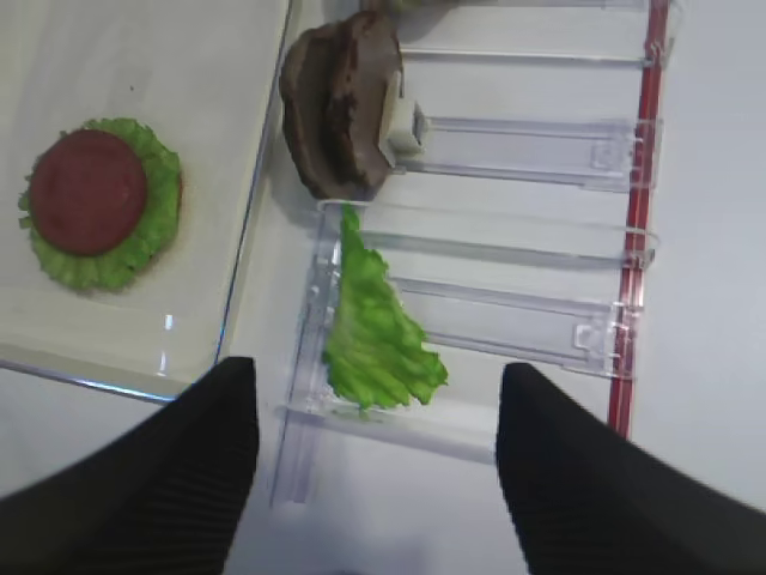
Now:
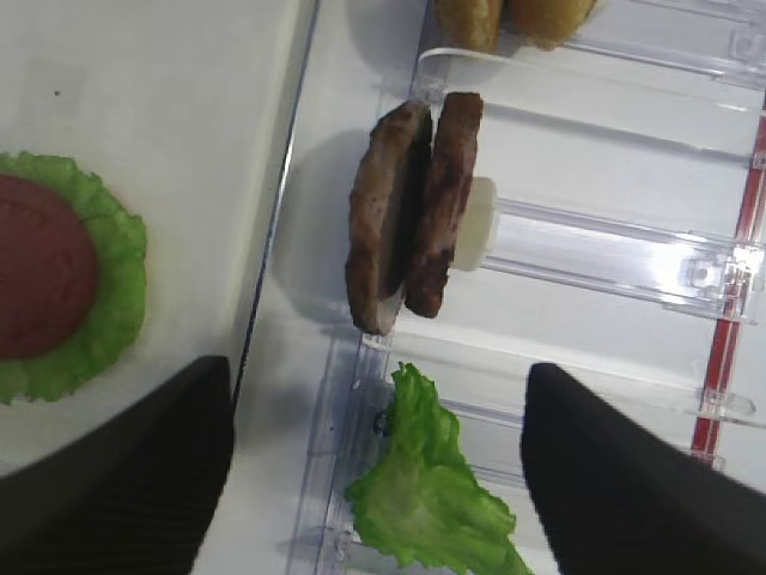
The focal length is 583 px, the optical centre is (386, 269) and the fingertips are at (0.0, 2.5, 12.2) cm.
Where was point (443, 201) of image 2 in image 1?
[339, 61]
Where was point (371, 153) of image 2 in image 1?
[296, 41]
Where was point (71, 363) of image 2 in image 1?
[126, 258]
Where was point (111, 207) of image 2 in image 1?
[158, 148]
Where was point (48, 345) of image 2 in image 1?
[111, 244]
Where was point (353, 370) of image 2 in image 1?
[328, 261]
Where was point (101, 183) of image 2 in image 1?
[153, 134]
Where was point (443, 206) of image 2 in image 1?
[339, 64]
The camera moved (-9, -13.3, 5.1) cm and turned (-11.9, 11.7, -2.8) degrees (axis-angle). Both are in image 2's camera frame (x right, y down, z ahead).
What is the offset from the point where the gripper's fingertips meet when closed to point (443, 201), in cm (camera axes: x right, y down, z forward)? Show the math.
Match in image 1: (339, 61)
Lens distortion: small
With the camera's turn undone = (339, 61) rotated by (11.9, -11.7, 2.8) degrees = (218, -107)
Shift in y = -107 − 201 = -308 px
Pixels from centre = -107 − 269 = -376 px
Depth = (focal length × move down − pixels from centre × move ahead) ÷ shift = (583 × (-13.3) − (-376) × 5.1) ÷ (-308) = (-7753.9 − (-1917.6)) ÷ (-308) = -5836.3 ÷ (-308) = 18.9 cm
Right of the camera = (x − centre x) × depth ÷ focal length = (443 − 386) × 18.9 ÷ 583 = 1.8 cm
Down from the camera = (y − centre y) × depth ÷ focal length = (201 − 269) × 18.9 ÷ 583 = -2.2 cm
Offset = (right, down, depth) − fingertips = (1.8, -2.2, 18.9) − (0.0, 2.5, 12.2) = (1.8, -4.7, 6.7) cm
If I closed now, would that point be between the fingertips? no
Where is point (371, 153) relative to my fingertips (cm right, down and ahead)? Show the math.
Match in image 1: (296, 41)
Lens distortion: small
With the camera's turn undone = (296, 41) rotated by (11.9, -11.7, 2.8) degrees = (166, -141)
Shift in y = -141 − 153 = -294 px
Pixels from centre = -141 − 269 = -410 px
Depth = (focal length × move down − pixels from centre × move ahead) ÷ shift = (583 × (-13.3) − (-410) × 5.1) ÷ (-294) = (-7753.9 − (-2091)) ÷ (-294) = -5662.9 ÷ (-294) = 19.3 cm
Right of the camera = (x − centre x) × depth ÷ focal length = (371 − 386) × 19.3 ÷ 583 = -0.5 cm
Down from the camera = (y − centre y) × depth ÷ focal length = (153 − 269) × 19.3 ÷ 583 = -3.8 cm
Offset = (right, down, depth) − fingertips = (-0.5, -3.8, 19.3) − (0.0, 2.5, 12.2) = (-0.5, -6.3, 7.1) cm
If I closed now, would that point be between the fingertips? no
